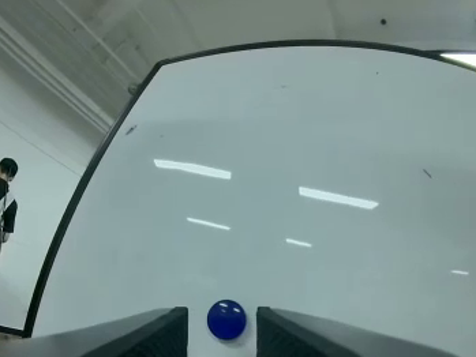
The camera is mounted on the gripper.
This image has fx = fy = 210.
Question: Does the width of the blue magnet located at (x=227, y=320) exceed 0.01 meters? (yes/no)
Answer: yes

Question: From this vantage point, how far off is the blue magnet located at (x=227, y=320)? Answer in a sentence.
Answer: From where the picture was taken, the blue magnet located at (x=227, y=320) is about 14 centimeters away.

